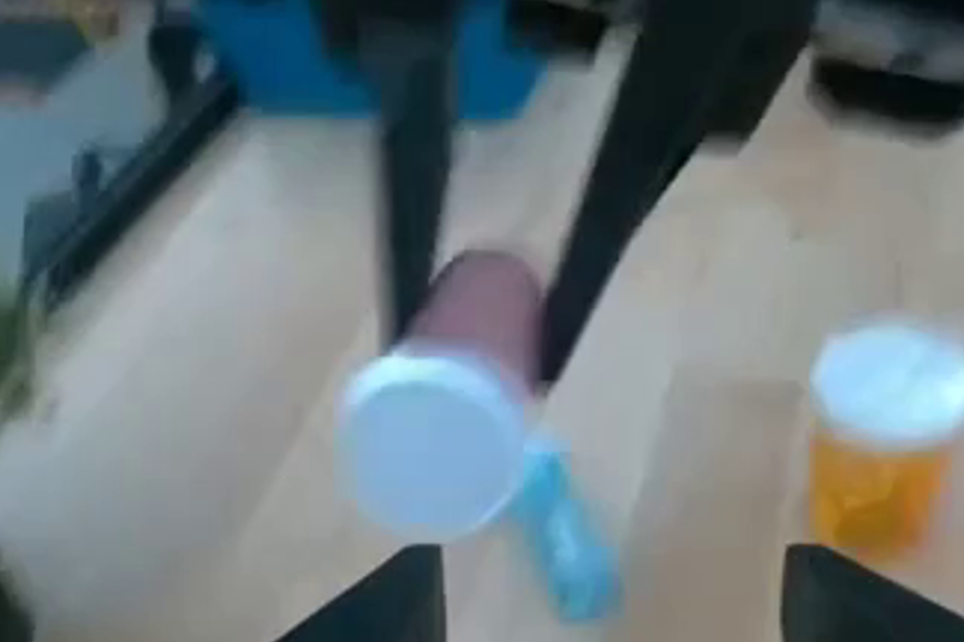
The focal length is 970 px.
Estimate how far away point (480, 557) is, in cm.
33.4
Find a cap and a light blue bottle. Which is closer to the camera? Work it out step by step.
Cap: pixel (435, 414), depth: about 13.1 cm
Light blue bottle: pixel (572, 554), depth: about 30.9 cm
Compare the depths: 13.1 < 30.9
Closer to the camera: cap
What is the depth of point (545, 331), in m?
0.168
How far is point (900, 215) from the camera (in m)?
0.427
